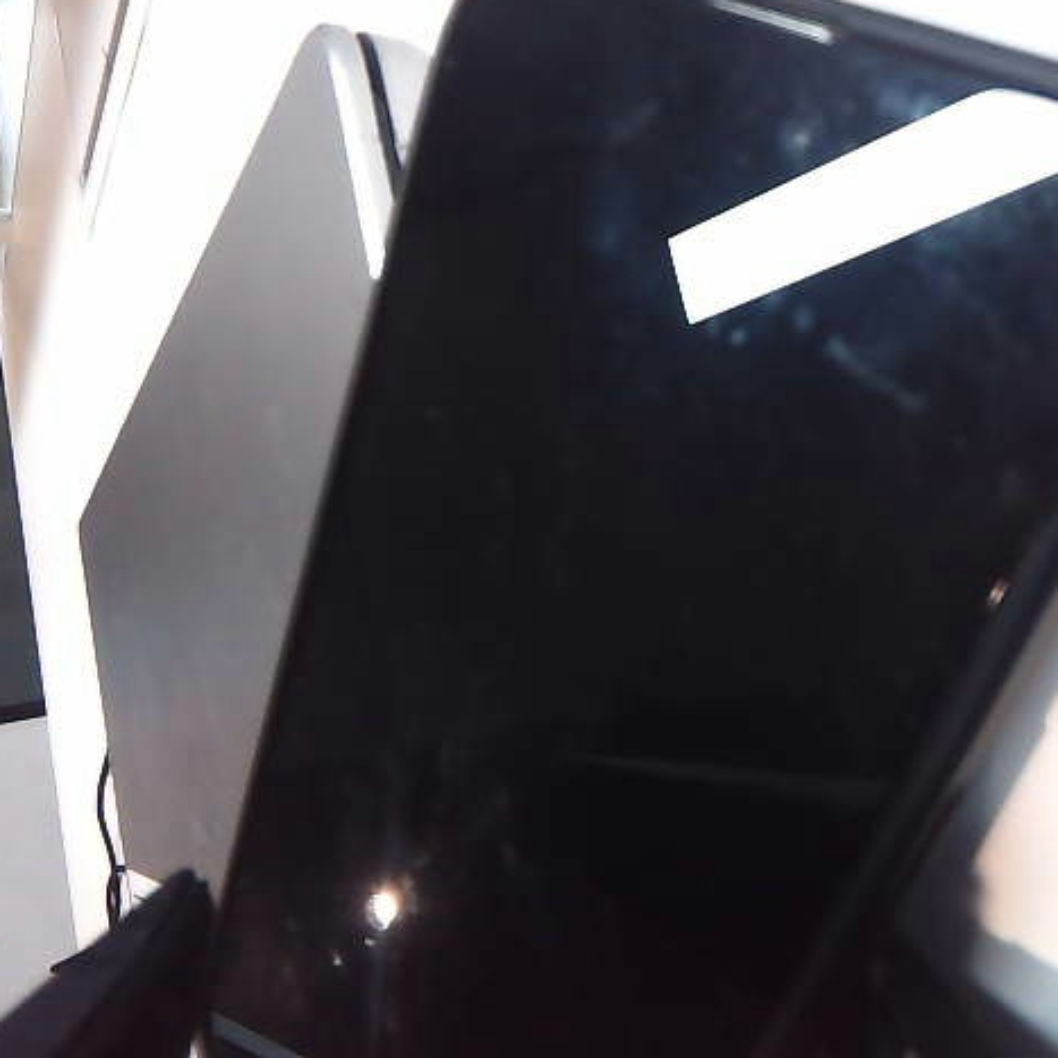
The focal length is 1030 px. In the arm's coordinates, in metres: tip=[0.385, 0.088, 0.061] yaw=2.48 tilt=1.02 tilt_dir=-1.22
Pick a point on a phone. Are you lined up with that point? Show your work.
Phone: pixel (741, 560)
Going straight down, the gripper lands at: (598, 889)
Error right in the image ~ 0.016 m
Error up in the image ~ 0.034 m
Image right, in the arm's axes = (cos(yaw), sin(yaw)) = (cos(2.48), sin(2.48)) = (-0.789, 0.614)
Image up, in the arm's axes = (-sin(yaw), cos(yaw)) = (-0.614, -0.789)
Move = error right * image right + error up * image up = 0.016 * (-0.789, 0.614) + 0.034 * (-0.614, -0.789) = (-0.034, -0.017) m
New position = tip + move = (0.385, 0.088) + (-0.034, -0.017) = (0.351, 0.071) m
Length of the move = sqrt((-0.034)**2 + (-0.017)**2) = 0.038 m
Lined up (within 0.02 m)? 0.038 >= 0.02, so no
